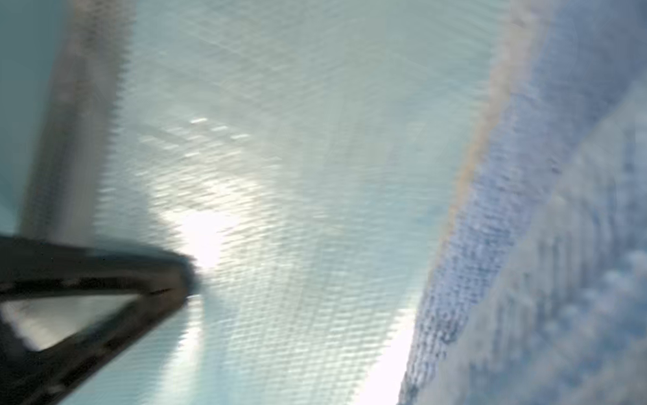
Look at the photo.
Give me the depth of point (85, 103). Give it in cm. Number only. 20.3
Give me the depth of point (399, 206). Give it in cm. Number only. 13.0
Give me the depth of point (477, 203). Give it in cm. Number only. 11.3
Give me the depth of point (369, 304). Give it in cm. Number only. 13.9
